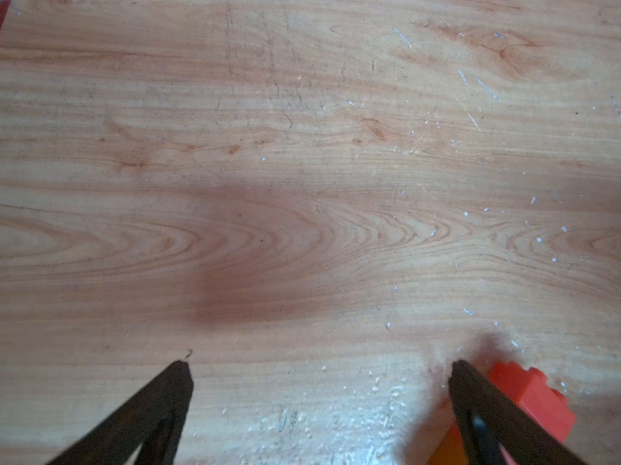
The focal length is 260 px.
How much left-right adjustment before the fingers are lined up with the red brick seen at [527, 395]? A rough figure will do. right 12 cm
